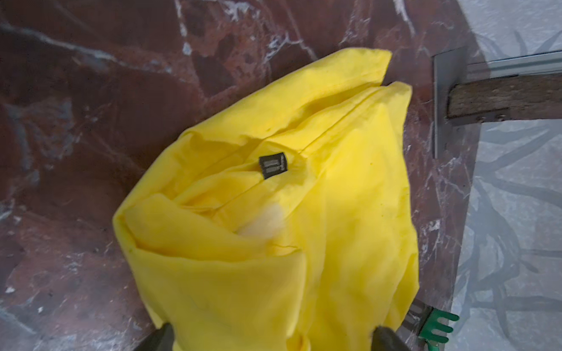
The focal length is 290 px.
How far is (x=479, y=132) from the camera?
2.067 ft

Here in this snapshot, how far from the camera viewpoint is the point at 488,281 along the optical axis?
25.32 inches

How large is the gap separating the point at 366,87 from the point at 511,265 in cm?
58.9

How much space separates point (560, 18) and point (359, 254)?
57.9 cm

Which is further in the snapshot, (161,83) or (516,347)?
(516,347)

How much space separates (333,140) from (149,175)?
15.1cm

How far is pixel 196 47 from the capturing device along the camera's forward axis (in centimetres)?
17.1

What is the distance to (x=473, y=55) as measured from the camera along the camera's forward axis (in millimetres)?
546

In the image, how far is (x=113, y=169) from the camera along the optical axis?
14.6 centimetres

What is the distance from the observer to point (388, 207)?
0.318 m

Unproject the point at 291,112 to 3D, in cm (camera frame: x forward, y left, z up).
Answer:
(21.7, -0.7, 4.4)

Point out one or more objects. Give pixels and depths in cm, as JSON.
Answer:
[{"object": "small dark label", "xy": [272, 165], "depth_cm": 20.2}]

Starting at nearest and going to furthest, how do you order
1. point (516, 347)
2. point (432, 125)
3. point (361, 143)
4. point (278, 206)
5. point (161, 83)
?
1. point (161, 83)
2. point (278, 206)
3. point (361, 143)
4. point (432, 125)
5. point (516, 347)

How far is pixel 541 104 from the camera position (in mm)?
395

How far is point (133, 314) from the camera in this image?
6.26 inches

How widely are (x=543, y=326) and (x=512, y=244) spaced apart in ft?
0.495

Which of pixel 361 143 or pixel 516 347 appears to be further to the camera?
pixel 516 347

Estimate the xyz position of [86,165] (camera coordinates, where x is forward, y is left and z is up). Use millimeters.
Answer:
(137, 96, 5)
